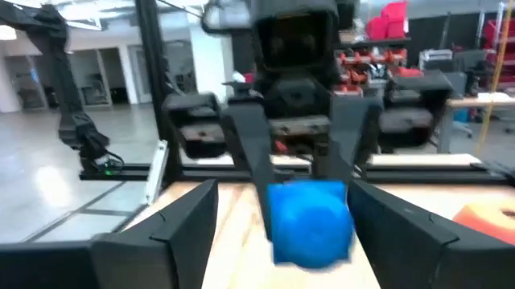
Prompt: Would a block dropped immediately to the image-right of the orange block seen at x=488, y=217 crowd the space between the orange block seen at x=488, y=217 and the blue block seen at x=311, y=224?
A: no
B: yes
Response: A

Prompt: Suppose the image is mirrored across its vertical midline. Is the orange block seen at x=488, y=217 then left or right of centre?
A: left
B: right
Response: A

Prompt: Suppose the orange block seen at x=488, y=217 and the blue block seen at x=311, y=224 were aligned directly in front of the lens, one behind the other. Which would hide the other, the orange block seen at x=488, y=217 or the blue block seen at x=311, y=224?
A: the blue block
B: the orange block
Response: A

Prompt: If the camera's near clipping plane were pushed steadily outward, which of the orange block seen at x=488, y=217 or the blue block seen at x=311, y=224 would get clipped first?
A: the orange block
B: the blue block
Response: B

